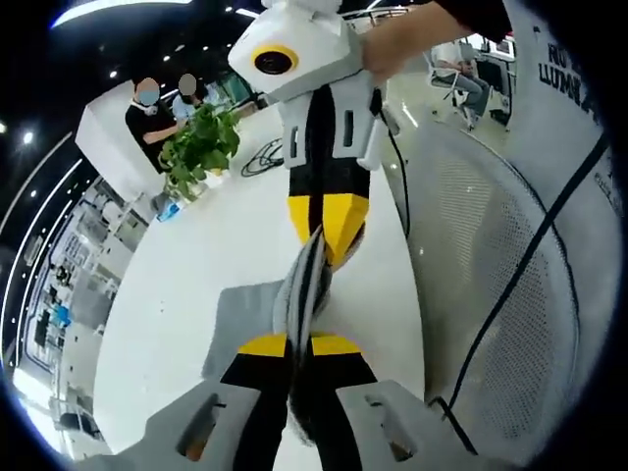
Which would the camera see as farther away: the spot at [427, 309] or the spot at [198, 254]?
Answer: spot at [198, 254]
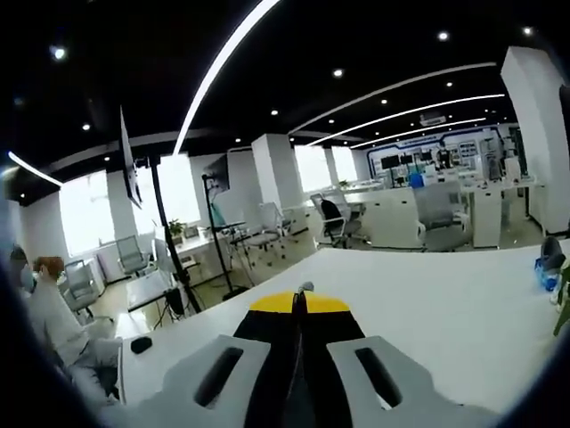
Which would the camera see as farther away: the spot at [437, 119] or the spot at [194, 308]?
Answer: spot at [437, 119]
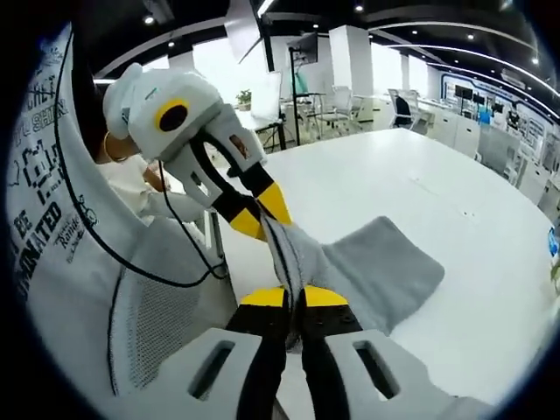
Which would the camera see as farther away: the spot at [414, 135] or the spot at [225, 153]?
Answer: spot at [414, 135]
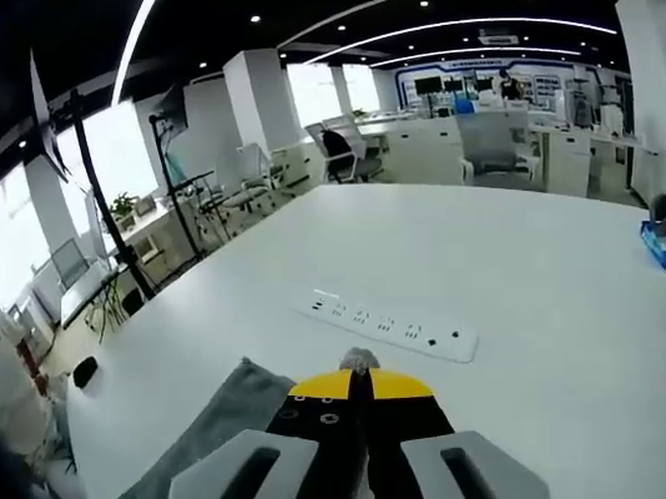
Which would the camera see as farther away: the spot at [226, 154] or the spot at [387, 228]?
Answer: spot at [226, 154]
